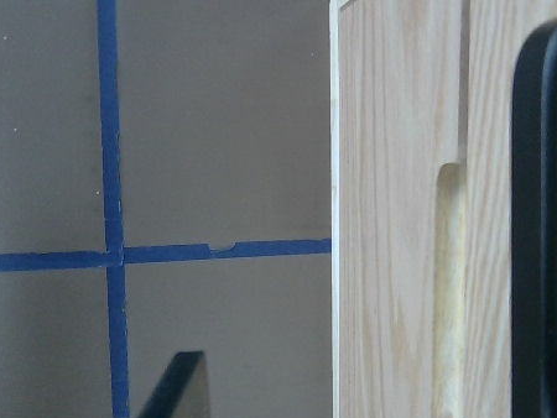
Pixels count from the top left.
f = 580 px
Prompt: Calculate the end-effector-frame translation, excluding approach, that aligns the gripper with the black handle at (539,239).
Options: left 3.6 centimetres, down 3.9 centimetres | right 3.6 centimetres, up 3.9 centimetres | right 3.6 centimetres, down 3.9 centimetres | left 3.6 centimetres, up 3.9 centimetres
Response: right 3.6 centimetres, up 3.9 centimetres

